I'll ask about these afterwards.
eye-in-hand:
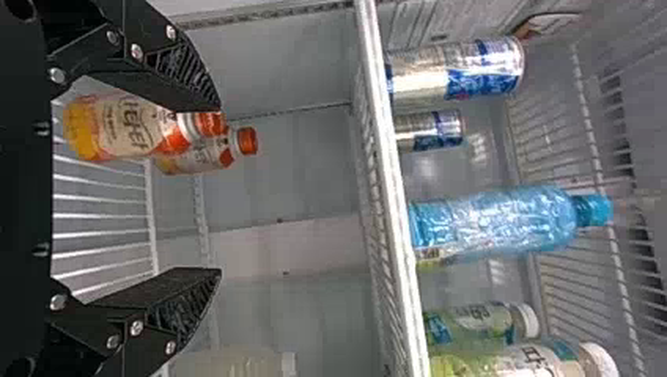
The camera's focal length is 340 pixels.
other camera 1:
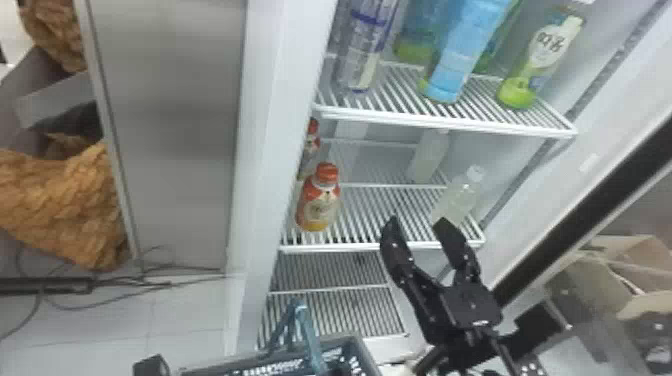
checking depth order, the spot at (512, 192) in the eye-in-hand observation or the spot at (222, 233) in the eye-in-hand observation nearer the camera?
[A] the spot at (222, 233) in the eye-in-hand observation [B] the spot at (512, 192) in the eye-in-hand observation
B
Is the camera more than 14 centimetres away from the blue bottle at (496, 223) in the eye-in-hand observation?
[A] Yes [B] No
A
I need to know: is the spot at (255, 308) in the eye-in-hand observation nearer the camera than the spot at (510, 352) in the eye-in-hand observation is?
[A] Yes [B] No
B
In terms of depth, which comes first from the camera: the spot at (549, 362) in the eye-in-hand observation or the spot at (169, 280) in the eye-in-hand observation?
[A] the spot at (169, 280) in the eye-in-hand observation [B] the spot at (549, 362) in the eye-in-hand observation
A
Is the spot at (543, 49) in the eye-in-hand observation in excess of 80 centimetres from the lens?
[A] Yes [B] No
B
